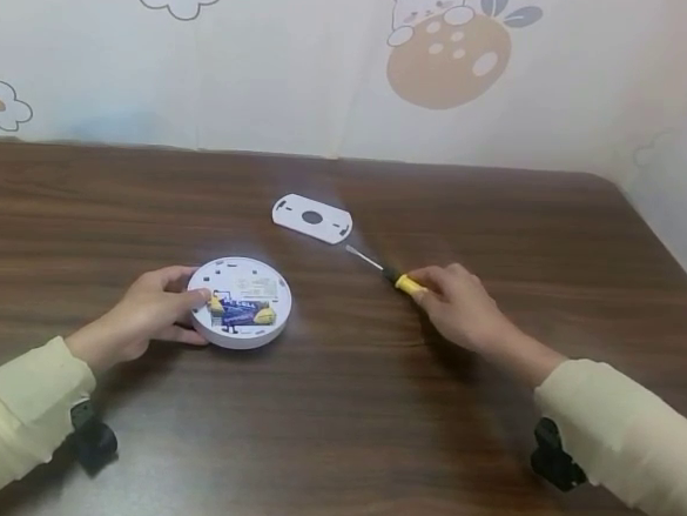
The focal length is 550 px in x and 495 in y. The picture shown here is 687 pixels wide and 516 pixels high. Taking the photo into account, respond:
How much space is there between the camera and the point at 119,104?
23.92 inches

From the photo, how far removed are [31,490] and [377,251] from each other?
0.420 m

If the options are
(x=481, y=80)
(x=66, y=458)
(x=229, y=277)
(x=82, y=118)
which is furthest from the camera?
(x=481, y=80)

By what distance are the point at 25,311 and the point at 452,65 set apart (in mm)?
552

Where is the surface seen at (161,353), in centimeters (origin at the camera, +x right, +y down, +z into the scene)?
(-16.5, 10.1, 50.0)

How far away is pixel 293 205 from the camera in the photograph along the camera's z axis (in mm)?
659

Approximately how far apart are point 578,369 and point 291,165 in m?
0.395

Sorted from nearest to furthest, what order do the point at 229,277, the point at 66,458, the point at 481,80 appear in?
the point at 66,458
the point at 229,277
the point at 481,80

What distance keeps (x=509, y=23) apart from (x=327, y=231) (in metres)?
0.312

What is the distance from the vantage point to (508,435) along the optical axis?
0.537 m

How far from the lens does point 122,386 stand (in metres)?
0.468

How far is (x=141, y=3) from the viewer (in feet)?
1.695

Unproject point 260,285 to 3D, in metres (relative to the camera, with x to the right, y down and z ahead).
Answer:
(-0.077, 0.030, 0.528)

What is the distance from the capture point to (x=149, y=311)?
1.390ft

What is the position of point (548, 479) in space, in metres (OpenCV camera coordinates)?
(0.148, 0.184, 0.503)

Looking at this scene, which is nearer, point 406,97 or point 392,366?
point 392,366

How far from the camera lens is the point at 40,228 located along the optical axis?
1.808 feet

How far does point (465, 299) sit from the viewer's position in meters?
0.533

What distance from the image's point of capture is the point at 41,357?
1.191ft

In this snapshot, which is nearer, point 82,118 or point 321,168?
point 82,118

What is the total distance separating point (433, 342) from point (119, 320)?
0.308 meters

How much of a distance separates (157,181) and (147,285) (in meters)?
0.235

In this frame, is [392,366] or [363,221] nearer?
[392,366]
